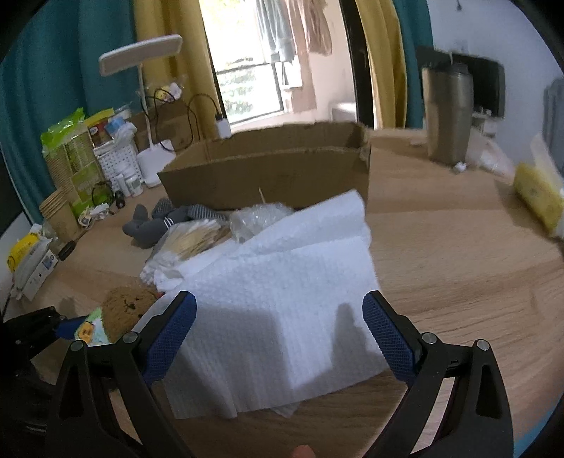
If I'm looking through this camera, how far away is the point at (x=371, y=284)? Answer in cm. approximately 13.5 cm
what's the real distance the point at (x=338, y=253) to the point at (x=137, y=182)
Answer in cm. approximately 43.7 cm
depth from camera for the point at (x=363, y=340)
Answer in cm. approximately 11.2 cm
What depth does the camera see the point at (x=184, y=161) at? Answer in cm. approximately 30.1 cm
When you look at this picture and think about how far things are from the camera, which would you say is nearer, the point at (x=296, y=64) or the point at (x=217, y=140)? the point at (x=217, y=140)
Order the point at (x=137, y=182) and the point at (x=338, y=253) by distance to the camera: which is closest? the point at (x=338, y=253)
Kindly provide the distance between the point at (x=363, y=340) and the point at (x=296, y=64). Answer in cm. approximately 262.1 cm
